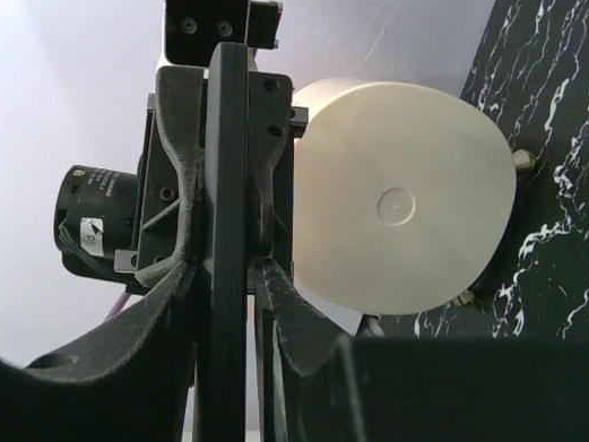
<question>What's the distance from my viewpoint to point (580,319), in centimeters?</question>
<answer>41.0 cm</answer>
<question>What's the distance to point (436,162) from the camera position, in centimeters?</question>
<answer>47.1 cm</answer>
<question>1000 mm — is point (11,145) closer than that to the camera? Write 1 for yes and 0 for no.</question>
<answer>1</answer>
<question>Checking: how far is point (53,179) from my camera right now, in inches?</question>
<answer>26.3 in</answer>
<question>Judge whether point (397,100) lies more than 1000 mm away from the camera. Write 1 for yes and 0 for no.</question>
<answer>0</answer>
